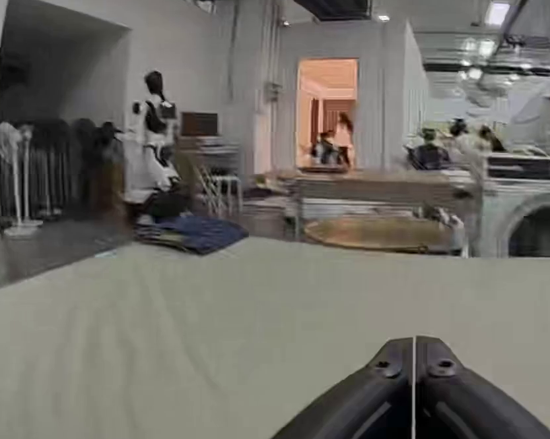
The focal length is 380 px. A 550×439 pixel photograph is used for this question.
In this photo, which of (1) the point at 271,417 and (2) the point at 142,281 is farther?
(2) the point at 142,281

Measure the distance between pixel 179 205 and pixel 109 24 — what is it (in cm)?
260.9

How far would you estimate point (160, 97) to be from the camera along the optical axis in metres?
3.670

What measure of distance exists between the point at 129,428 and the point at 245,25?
6.574m

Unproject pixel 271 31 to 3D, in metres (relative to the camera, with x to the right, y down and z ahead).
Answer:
(-0.235, -3.217, 6.095)

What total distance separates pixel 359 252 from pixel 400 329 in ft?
1.557

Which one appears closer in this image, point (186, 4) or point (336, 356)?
point (336, 356)

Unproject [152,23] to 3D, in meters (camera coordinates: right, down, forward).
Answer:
(-1.916, -2.613, 4.791)

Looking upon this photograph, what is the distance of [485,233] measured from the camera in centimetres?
130.8

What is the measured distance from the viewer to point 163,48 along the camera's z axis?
16.693 feet

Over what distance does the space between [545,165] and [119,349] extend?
1.452 m

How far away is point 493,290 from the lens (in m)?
0.682

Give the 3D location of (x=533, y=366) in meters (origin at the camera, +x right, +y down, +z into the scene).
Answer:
(0.329, 0.216, 0.403)

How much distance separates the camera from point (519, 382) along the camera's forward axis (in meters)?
0.378

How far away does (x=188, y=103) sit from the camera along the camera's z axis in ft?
18.746

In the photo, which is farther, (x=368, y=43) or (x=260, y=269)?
(x=368, y=43)

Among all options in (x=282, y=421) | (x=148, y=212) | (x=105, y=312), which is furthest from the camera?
(x=148, y=212)

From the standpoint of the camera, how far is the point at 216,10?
6.030m

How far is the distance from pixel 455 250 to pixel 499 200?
445 mm

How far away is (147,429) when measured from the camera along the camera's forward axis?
370mm

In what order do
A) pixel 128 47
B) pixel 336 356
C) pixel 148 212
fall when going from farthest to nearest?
pixel 128 47, pixel 148 212, pixel 336 356

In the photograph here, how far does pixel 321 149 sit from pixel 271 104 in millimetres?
3279

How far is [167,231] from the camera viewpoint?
3.637ft
